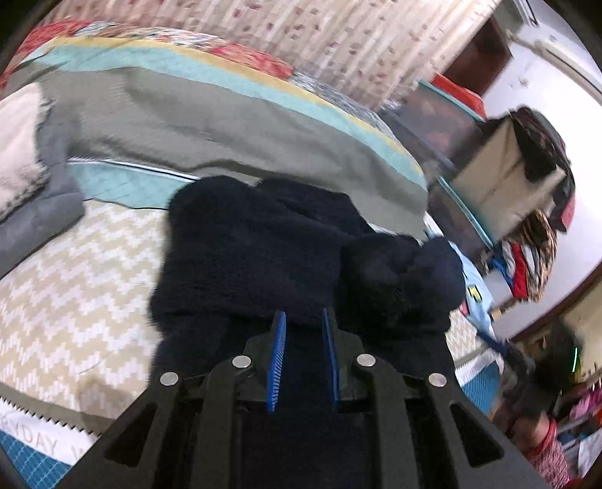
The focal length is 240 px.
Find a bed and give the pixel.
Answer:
(71, 288)

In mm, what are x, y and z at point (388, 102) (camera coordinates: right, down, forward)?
(546, -898, 1212)

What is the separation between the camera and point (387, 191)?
68.1 cm

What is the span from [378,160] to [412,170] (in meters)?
0.203

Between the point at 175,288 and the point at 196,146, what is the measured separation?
0.307m

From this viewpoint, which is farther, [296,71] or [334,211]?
[296,71]

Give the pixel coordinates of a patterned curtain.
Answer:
(339,43)

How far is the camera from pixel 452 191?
0.843 metres

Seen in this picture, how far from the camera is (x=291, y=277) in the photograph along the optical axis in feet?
0.853

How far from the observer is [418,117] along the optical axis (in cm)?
107.2

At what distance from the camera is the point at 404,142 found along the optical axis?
3.603 ft

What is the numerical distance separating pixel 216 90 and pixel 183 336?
1.539ft

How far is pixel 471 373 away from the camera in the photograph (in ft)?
1.191

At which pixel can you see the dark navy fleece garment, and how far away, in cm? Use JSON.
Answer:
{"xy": [255, 246], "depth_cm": 26.5}

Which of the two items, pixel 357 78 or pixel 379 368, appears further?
pixel 357 78

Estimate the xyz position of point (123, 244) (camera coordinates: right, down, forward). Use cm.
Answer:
(-23.6, -0.3, 24.9)

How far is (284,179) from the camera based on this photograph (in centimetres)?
43.3

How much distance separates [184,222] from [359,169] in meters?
0.486

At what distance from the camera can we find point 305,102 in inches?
19.68

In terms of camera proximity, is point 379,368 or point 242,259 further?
point 242,259

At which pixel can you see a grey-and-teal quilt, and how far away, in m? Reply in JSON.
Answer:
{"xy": [209, 127], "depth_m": 0.397}
